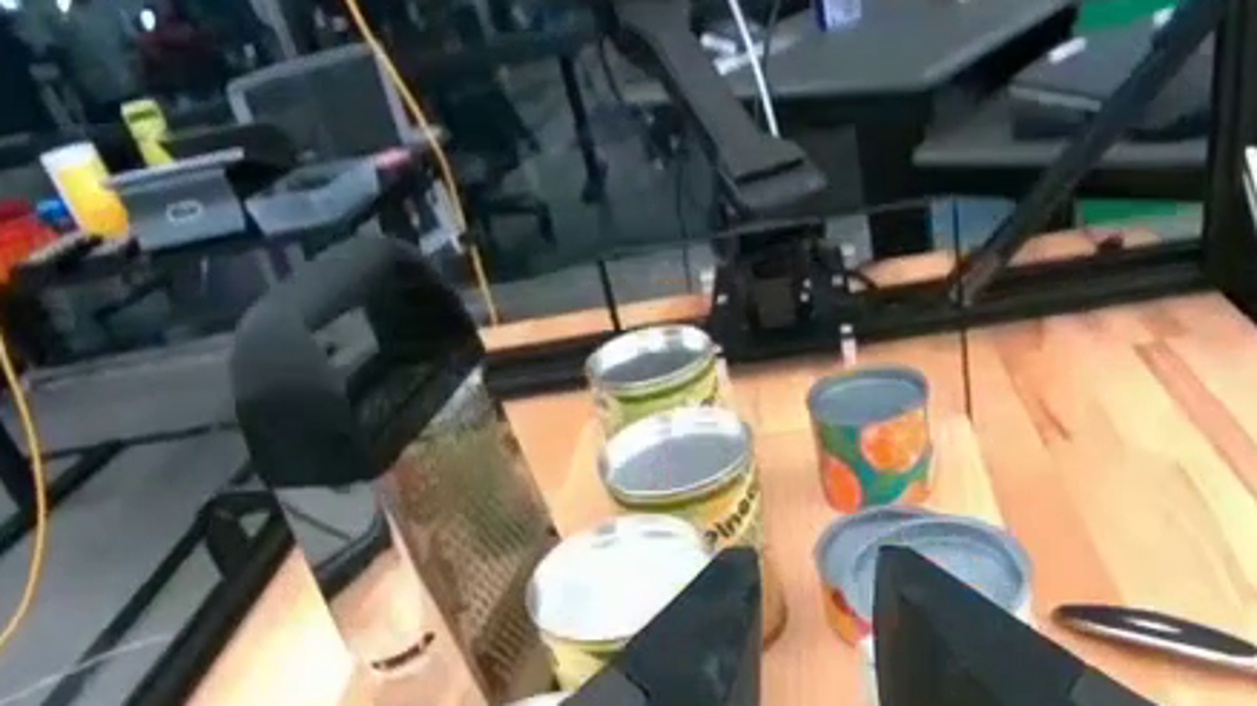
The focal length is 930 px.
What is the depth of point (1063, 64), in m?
1.042
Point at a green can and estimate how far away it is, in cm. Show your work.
Pixel: (655, 371)
Endpoints: (591, 391), (716, 358)
Span in the image = √((716 - 591)² + (391 - 358)²) = 129 px
Physical span ≈ 6.6 cm
Distance = focal length · physical span / span in the image = 930 · 6.6 / 129 = 47.6 cm
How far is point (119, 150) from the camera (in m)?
2.231
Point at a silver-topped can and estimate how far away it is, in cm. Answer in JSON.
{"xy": [675, 463], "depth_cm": 39.0}
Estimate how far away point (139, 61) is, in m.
3.261
